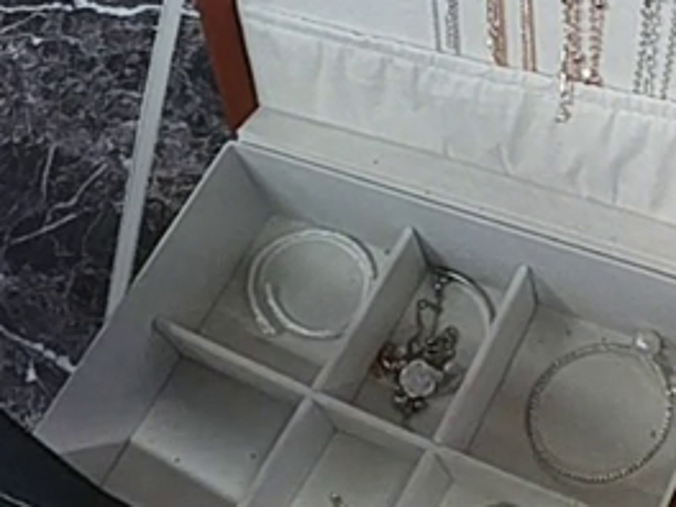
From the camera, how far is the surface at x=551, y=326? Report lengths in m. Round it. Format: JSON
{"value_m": 0.36}
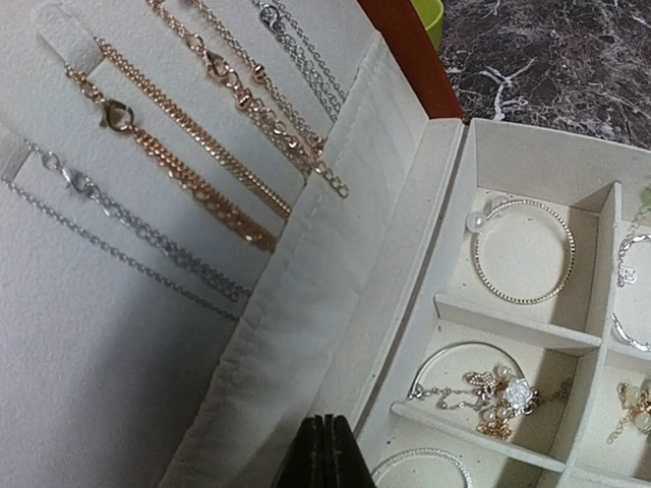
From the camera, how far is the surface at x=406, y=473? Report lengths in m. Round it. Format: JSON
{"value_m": 0.15}
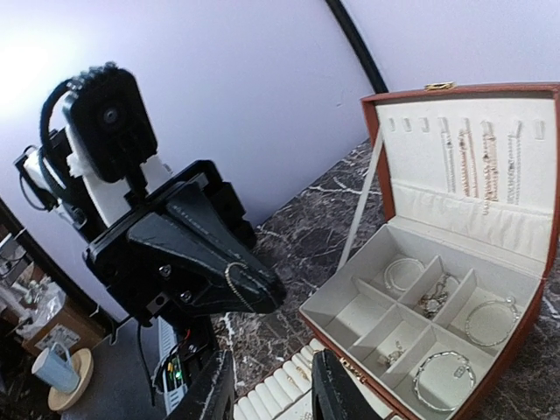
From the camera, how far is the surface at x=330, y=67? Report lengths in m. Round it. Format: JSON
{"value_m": 0.75}
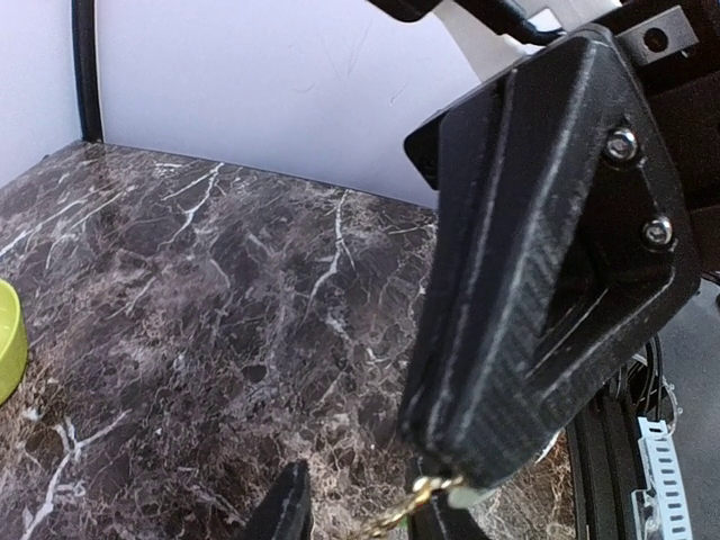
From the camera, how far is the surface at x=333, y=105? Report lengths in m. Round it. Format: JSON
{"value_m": 0.49}
